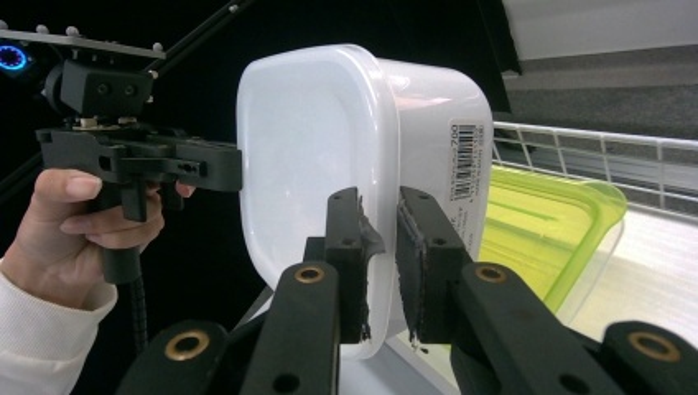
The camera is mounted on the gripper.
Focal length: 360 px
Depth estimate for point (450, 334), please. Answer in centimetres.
It's roughly 7.8 cm from the lens.
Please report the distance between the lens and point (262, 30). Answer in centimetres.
Roughly 111.0 cm.
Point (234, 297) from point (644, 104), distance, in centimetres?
~166.8 cm
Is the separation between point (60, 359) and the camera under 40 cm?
yes
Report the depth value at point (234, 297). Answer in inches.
Estimated at 54.3 in.
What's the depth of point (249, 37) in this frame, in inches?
Its depth is about 43.0 in.
